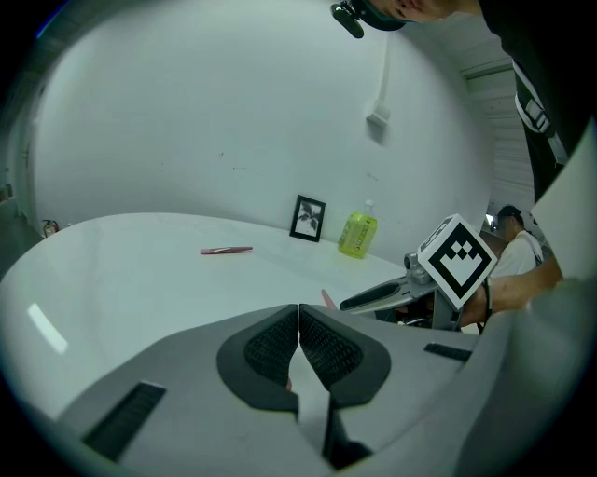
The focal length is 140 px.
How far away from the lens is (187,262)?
21.1 centimetres

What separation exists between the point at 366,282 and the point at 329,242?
262 millimetres

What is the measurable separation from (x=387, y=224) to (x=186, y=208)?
2.964 ft

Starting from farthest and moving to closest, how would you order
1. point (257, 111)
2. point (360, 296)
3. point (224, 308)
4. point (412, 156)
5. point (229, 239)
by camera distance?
point (412, 156) > point (257, 111) > point (229, 239) > point (360, 296) > point (224, 308)

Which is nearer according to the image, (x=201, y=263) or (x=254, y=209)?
(x=201, y=263)

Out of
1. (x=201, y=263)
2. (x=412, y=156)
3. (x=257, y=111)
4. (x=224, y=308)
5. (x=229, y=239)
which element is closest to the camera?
(x=224, y=308)

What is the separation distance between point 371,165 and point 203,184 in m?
0.677

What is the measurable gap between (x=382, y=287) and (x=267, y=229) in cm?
40.0

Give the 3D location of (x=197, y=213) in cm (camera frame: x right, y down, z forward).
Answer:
(-38.6, -8.1, 47.4)

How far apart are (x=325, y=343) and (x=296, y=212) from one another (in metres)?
0.465

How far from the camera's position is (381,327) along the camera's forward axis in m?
0.061

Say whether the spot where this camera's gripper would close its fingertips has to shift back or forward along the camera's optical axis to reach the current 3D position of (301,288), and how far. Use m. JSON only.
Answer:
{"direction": "forward", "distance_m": 0.141}

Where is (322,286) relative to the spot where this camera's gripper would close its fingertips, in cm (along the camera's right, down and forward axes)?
(4.1, 5.1, 16.4)

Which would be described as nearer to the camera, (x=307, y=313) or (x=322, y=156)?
(x=307, y=313)

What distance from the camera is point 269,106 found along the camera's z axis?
0.396 meters

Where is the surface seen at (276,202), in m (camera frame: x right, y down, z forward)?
(-0.080, -0.121, 0.518)

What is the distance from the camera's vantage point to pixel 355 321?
7.0 cm

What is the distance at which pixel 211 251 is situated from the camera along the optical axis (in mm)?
260

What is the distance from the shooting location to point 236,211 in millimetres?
501

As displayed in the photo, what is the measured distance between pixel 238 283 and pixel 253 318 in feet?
0.510

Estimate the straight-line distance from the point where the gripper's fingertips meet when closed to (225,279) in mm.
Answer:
162

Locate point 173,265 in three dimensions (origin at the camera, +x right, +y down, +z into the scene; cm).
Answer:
(-20.7, 5.2, 18.7)

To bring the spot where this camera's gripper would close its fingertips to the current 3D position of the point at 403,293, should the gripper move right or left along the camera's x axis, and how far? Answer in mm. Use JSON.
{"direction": "right", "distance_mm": 119}

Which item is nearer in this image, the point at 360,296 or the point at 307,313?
the point at 307,313

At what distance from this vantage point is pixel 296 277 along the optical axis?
27.8 centimetres

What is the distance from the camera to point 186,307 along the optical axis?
136 mm

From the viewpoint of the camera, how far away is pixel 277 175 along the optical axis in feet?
1.600
